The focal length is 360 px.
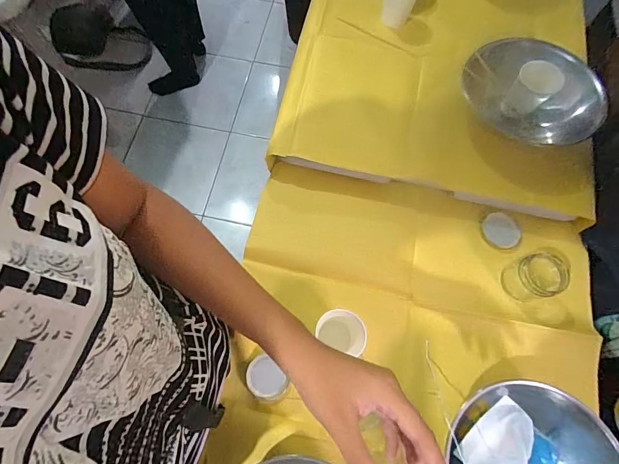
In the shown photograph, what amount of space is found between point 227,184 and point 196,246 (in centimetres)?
119.3

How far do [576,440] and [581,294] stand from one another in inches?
10.74

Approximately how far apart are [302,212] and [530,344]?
1.455ft

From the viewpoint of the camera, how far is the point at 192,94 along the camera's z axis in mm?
1547

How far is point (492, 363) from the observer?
2.039ft

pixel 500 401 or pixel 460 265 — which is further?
pixel 460 265

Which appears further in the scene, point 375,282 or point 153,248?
point 375,282

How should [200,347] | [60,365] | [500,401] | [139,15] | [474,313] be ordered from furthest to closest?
[139,15] → [474,313] → [500,401] → [200,347] → [60,365]

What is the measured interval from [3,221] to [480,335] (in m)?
0.663

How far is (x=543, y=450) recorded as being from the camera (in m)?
0.548

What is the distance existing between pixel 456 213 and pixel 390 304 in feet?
0.724

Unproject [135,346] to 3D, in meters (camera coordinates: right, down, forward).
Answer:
(-0.108, 0.070, 0.219)

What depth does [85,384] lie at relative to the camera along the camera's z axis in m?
0.195

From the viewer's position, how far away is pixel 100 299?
19.4cm

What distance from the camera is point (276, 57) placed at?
64.48 inches

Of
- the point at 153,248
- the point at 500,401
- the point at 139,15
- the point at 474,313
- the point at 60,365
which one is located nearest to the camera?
the point at 60,365

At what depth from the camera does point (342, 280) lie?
65.8 centimetres

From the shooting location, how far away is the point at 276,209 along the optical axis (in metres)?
0.697

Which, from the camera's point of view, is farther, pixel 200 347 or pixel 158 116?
pixel 158 116

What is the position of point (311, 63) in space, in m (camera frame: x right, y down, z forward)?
(0.003, -0.369, 0.780)

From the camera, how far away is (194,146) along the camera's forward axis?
153.1cm

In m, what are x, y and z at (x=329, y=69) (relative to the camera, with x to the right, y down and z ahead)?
(0.041, -0.357, 0.786)

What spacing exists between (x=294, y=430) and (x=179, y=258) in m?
0.379
